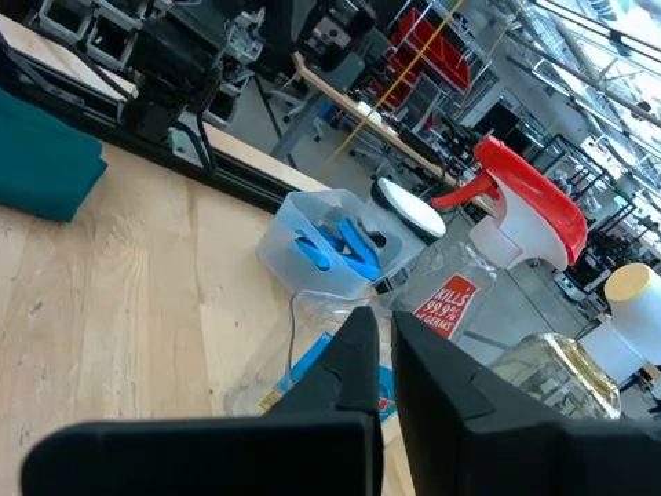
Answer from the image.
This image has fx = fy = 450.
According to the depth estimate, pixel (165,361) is 34.2 cm from the camera.
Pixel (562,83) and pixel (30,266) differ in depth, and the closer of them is pixel (30,266).
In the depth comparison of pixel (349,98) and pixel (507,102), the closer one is pixel (349,98).
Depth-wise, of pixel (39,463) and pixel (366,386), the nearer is pixel (39,463).
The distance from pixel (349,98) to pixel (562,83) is 403.0 cm.
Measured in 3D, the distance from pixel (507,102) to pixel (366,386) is 558.6 cm.
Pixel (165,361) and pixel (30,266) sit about 11.9 cm from each other.
